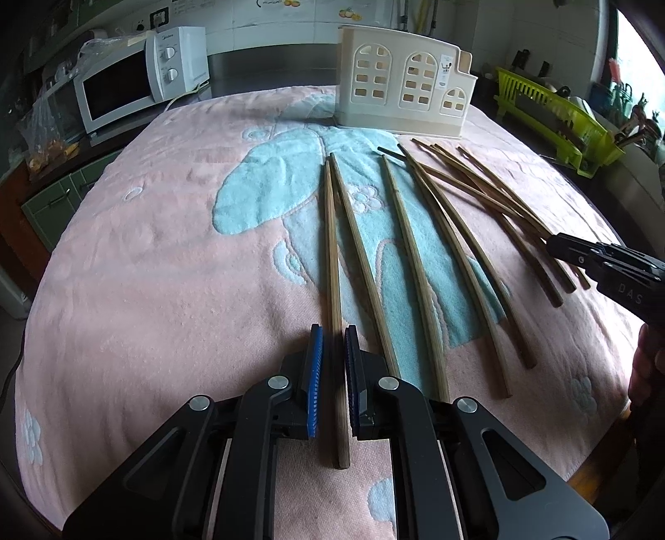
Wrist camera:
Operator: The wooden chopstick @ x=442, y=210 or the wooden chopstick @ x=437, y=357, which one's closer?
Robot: the wooden chopstick @ x=437, y=357
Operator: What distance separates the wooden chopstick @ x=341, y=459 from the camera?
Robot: roughly 9.0 centimeters
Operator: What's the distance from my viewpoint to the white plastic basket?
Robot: roughly 24.7 centimeters
